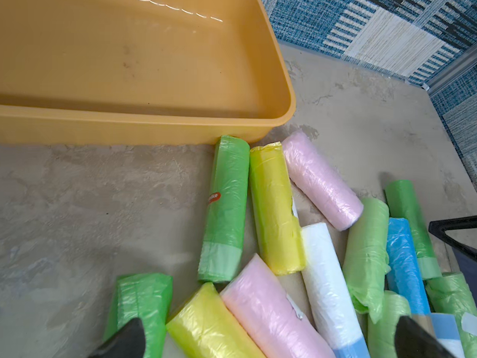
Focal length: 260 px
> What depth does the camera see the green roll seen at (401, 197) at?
41.6 centimetres
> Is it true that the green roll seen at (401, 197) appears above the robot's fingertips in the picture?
Yes
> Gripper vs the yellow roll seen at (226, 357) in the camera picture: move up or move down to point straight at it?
Down
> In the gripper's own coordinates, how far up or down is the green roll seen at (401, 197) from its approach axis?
12.1 centimetres down
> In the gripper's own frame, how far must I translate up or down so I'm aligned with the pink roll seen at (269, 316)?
11.0 centimetres down
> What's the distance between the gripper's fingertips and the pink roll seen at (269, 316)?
14.0 centimetres
